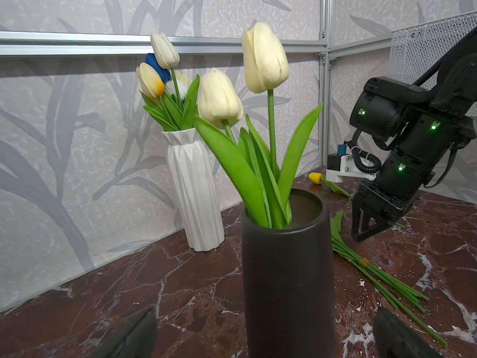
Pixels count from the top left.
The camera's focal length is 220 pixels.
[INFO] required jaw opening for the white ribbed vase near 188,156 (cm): 7.3
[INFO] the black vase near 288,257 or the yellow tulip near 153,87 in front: black vase
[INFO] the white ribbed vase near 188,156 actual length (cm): 23.7
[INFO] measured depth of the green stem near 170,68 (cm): 36.0
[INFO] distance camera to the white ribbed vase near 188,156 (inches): 15.7
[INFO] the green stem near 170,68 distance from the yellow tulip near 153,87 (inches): 1.9
